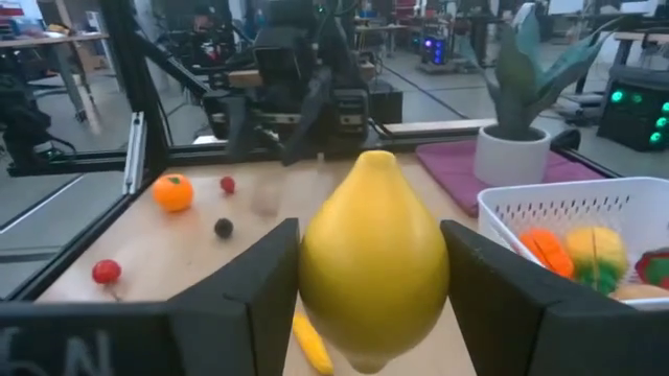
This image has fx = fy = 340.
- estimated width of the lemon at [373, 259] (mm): 44
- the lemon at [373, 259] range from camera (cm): 9
